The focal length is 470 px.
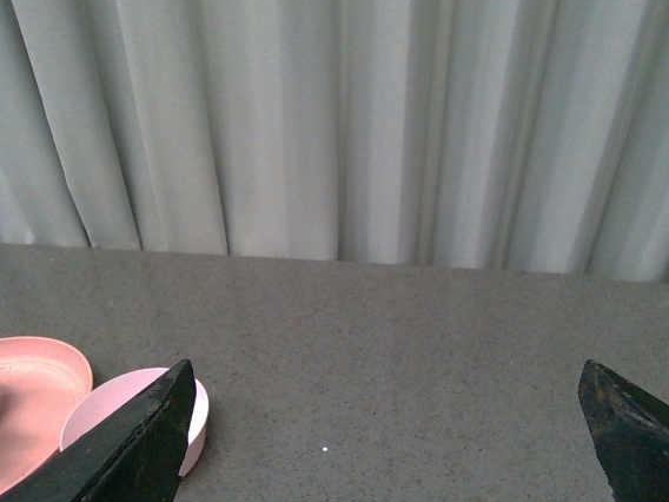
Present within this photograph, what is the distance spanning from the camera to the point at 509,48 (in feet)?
1.88

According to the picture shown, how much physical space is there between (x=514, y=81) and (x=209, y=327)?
1.622 feet

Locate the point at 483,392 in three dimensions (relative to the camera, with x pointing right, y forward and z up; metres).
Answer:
(0.156, 0.482, -0.148)

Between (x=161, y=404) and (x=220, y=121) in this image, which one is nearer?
(x=161, y=404)

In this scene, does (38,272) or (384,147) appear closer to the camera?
(384,147)

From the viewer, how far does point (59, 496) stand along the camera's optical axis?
0.06 meters

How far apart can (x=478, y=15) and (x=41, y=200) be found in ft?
2.23

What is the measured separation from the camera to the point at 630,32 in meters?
0.54

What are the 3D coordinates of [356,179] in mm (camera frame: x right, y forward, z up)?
(32, 689, 104)

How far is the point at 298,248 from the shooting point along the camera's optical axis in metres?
0.73

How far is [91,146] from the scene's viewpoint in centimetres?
66.7

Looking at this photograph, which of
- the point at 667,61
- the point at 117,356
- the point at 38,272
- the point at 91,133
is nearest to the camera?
the point at 117,356

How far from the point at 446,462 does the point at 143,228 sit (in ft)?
1.91

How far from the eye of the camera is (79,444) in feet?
0.24

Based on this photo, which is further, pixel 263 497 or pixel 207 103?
pixel 207 103

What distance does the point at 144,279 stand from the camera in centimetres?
68.5

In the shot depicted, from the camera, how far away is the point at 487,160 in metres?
0.65

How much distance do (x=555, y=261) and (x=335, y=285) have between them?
1.115ft

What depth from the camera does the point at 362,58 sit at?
0.61m

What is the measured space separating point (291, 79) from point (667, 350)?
56.1 cm

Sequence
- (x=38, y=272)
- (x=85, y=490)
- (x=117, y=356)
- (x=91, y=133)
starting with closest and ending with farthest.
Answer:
(x=85, y=490) → (x=117, y=356) → (x=91, y=133) → (x=38, y=272)

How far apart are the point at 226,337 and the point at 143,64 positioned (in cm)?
35.9

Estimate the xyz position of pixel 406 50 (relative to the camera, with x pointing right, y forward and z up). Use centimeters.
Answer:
(8.9, 58.0, 24.6)
